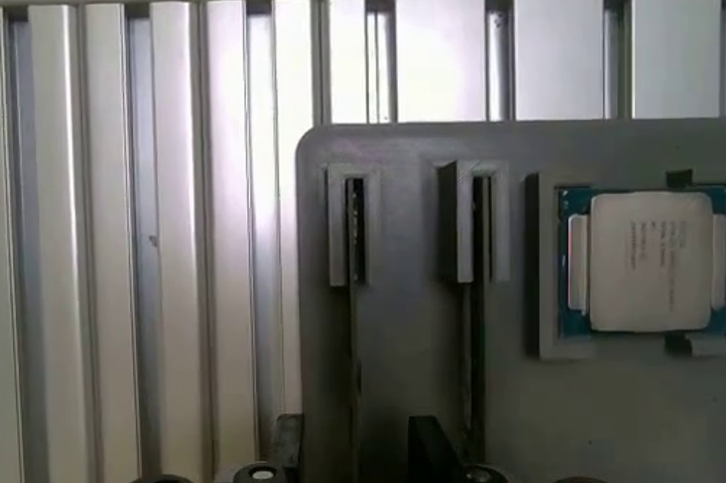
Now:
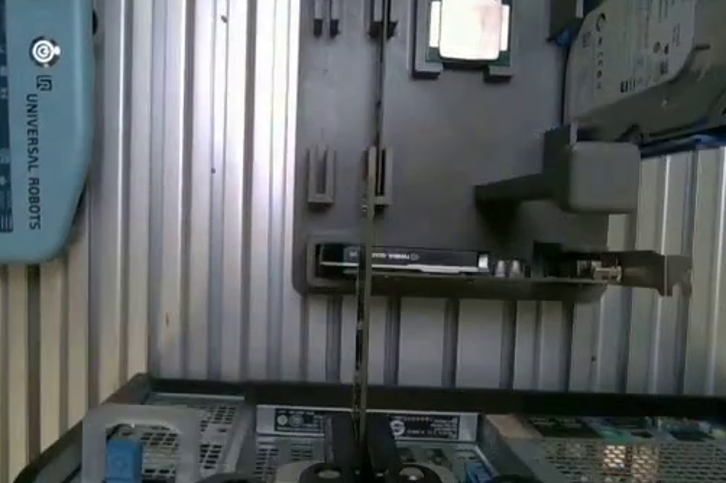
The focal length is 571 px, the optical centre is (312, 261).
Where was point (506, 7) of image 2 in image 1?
[721, 220]
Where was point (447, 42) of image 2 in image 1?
[605, 303]
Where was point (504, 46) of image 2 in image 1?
[718, 300]
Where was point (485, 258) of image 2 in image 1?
out of view
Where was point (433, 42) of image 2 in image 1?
[575, 301]
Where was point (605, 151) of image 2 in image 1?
out of view
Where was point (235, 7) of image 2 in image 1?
[172, 229]
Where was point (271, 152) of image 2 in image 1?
out of view
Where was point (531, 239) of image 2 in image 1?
out of view
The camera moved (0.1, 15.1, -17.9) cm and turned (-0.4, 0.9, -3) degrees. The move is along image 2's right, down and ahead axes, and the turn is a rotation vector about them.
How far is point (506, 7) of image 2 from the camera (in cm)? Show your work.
Same point in image 1: (721, 220)
Lens distortion: small
Corrected for the turn = (721, 220) rotated by (0.4, -0.9, 3) degrees = (709, 237)
Parallax in y = 237 − 7 = 230 px
Pixels from centre = 237 − 261 = -24 px
Depth = (focal length × move down − pixels from centre × move ahead) / parallax = (571 × 15.1 − (-24) × (-17.9)) / 230 = (8622.1 − 429.6) / 230 = 8192.5 / 230 = 35.6 cm
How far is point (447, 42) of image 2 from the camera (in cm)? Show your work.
Same point in image 1: (605, 303)
Lens distortion: small
Corrected for the turn = (605, 303) rotated by (0.4, -0.9, 3) degrees = (591, 314)
Parallax in y = 314 − 42 = 272 px
Pixels from centre = 314 − 261 = 53 px
Depth = (focal length × move down − pixels from centre × move ahead) / parallax = (571 × 15.1 − 53 × (-17.9)) / 272 = (8622.1 − (-948.7)) / 272 = 9570.8 / 272 = 35.2 cm
